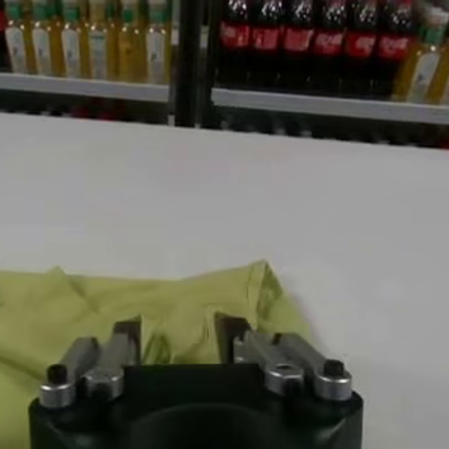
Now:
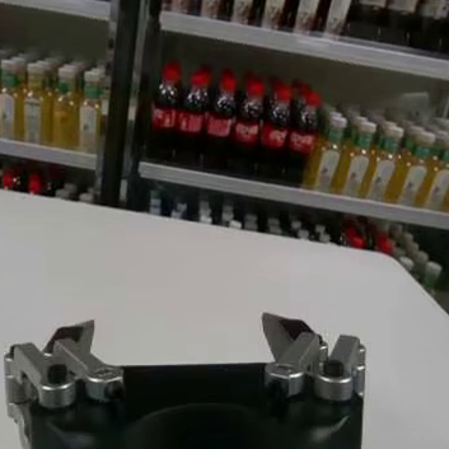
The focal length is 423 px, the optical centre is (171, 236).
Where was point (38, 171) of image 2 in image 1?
[106, 110]
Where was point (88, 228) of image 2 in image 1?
[185, 150]
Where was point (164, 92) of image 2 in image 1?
[235, 7]
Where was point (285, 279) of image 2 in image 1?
[408, 188]
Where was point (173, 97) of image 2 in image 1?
[245, 11]
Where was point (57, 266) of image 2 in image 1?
[165, 187]
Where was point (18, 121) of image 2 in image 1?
[83, 58]
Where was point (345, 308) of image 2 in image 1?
out of view
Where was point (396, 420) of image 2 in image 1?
out of view
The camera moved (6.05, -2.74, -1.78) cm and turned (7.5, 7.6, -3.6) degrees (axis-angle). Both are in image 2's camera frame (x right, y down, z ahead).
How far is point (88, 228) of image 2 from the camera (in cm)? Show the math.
Match in image 1: (185, 150)
Lens distortion: small
Corrected for the turn = (185, 150) rotated by (-7.5, -7.6, 3.6) degrees = (133, 206)
Shift in x = 133 − 88 = 45 px
Pixels from centre = 133 − 171 = -38 px
Depth = (focal length × move right − pixels from centre × move ahead) ÷ shift = (423 × 6.05 − (-38) × (-1.78)) ÷ 45 = (2559.15 − 67.64) ÷ 45 = 2491.51 ÷ 45 = 55.4 cm
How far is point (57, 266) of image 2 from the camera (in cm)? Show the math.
Match in image 1: (165, 187)
Lens distortion: small
Corrected for the turn = (165, 187) rotated by (-7.5, -7.6, 3.6) degrees = (110, 240)
Shift in x = 110 − 57 = 53 px
Pixels from centre = 110 − 171 = -61 px
Depth = (focal length × move right − pixels from centre × move ahead) ÷ shift = (423 × 6.05 − (-61) × (-1.78)) ÷ 53 = (2559.15 − 108.58) ÷ 53 = 2450.57 ÷ 53 = 46.2 cm
